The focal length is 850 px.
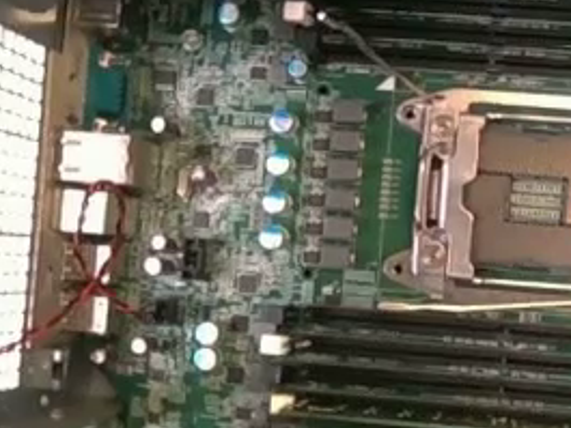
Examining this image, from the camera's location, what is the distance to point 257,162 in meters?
0.314

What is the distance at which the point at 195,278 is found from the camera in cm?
30.9

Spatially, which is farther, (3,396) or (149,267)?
(149,267)

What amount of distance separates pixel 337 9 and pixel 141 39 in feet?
0.238

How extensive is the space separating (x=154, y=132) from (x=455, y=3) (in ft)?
0.383

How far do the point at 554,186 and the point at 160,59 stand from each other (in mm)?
151

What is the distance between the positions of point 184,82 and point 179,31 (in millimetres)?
19

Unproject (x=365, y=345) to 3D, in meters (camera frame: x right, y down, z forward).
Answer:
(0.028, 0.047, 0.300)

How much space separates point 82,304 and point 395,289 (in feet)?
0.358

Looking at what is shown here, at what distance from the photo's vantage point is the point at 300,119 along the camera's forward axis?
312mm

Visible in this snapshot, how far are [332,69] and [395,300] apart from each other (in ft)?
0.283

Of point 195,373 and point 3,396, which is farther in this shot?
point 195,373

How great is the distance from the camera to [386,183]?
30.4 cm

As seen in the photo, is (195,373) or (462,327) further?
(195,373)

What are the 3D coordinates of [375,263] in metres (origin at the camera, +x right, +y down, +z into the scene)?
(0.033, 0.018, 0.303)

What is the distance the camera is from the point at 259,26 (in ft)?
1.042

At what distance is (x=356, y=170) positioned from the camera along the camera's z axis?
30.2cm

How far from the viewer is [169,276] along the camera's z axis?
31.9 centimetres

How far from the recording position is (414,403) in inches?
11.61

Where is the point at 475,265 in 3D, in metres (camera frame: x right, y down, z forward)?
(0.066, 0.018, 0.292)

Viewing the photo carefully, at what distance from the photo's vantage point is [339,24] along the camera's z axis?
304 mm
